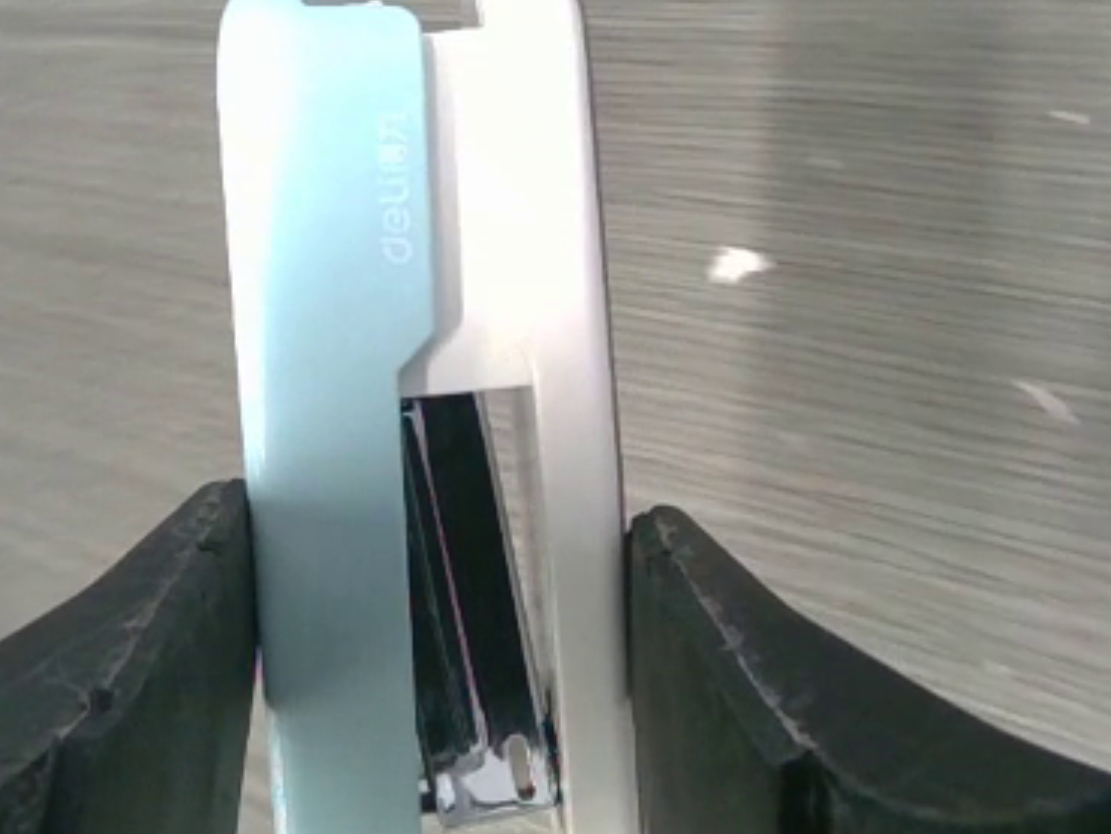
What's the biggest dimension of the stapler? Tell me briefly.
close to 3.4 inches
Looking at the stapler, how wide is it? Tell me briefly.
Around 1.5 inches, I'd say.
